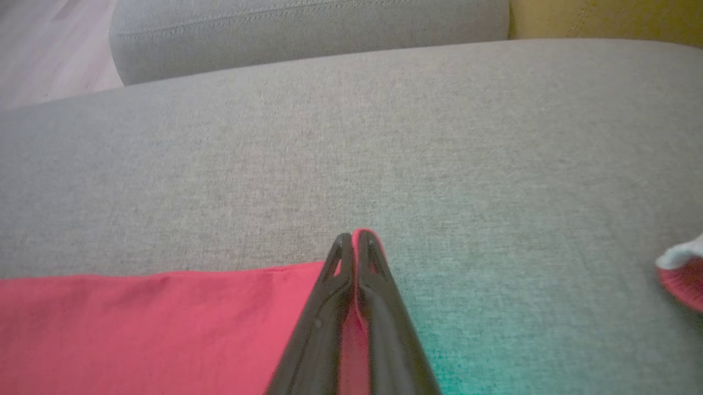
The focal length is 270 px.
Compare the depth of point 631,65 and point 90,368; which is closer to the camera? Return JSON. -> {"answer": "point 90,368"}
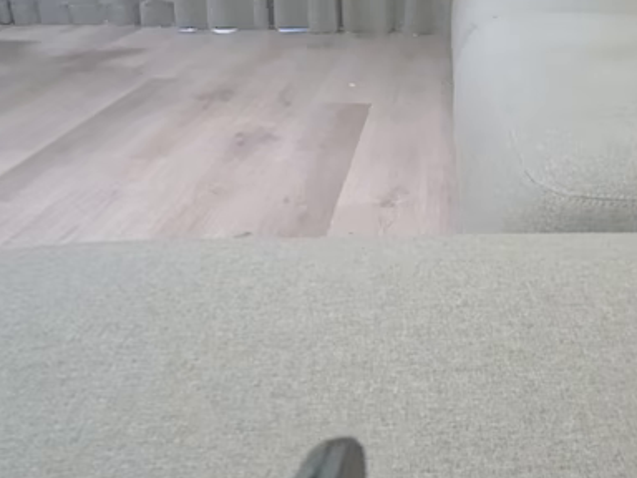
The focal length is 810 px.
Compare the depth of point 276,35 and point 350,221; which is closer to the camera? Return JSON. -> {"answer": "point 350,221"}
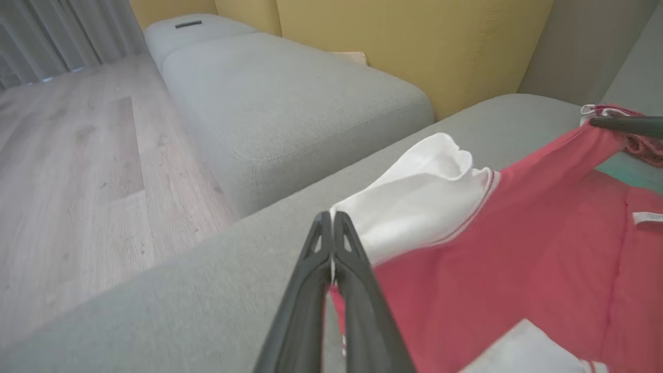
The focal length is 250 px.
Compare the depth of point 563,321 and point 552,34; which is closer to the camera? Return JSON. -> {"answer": "point 563,321"}
